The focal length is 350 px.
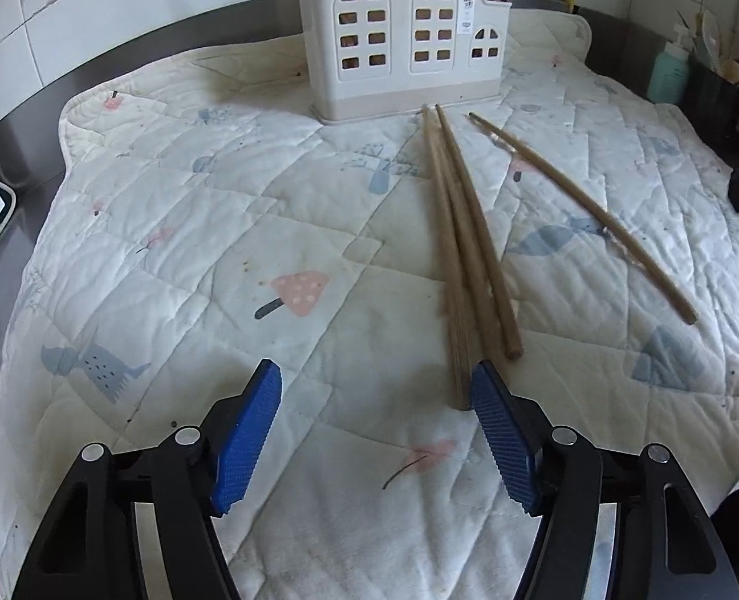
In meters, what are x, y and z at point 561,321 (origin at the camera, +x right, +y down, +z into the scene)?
(0.089, 0.011, 0.146)

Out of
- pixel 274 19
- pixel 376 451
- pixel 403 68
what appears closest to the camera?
pixel 376 451

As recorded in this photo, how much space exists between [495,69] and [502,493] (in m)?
0.35

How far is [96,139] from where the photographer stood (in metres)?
0.29

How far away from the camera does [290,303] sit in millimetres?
158

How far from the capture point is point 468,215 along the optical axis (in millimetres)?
189

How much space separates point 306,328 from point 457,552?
109 millimetres

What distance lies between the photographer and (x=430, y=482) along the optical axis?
4.37 inches

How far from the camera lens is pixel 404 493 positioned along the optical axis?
4.29 inches

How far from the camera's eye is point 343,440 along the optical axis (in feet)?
0.40

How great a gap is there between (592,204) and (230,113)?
1.104 feet

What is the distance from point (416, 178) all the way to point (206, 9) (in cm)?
33.9

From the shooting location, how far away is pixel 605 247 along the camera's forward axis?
6.74 inches

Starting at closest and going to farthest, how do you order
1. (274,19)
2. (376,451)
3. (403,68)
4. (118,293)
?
(376,451) → (118,293) → (403,68) → (274,19)

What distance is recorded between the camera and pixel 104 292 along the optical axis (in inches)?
6.61

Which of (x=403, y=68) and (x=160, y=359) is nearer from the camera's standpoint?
(x=160, y=359)

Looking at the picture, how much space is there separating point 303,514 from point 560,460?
8.6 cm

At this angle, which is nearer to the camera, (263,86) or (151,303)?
(151,303)

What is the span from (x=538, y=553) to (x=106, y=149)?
0.47m

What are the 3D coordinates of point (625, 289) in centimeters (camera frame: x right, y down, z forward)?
(13.7, -0.3, 15.3)

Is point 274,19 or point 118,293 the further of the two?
point 274,19

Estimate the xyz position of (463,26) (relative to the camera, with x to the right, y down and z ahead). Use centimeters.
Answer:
(8.0, -23.2, 22.5)

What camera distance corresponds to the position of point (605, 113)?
0.29 metres
